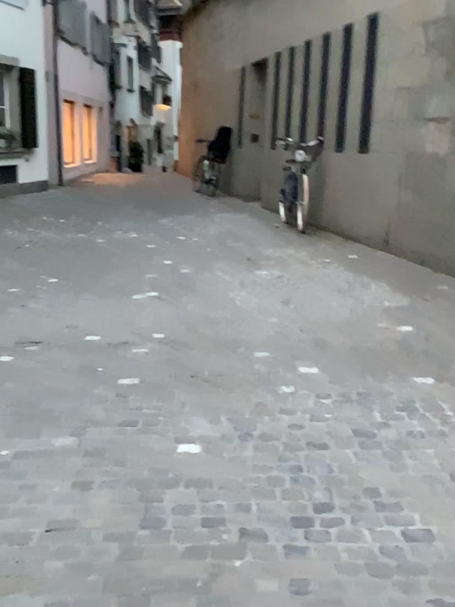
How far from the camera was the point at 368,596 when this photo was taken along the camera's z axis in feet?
7.77

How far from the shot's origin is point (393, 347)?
472 centimetres

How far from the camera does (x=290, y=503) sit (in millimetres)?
2954

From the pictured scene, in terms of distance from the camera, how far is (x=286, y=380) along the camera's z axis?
4.26 meters

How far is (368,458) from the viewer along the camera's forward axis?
3.31 meters

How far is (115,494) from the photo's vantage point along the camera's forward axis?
3045 millimetres

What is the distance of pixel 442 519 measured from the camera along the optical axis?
2804 millimetres

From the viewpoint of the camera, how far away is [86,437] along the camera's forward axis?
11.8 feet
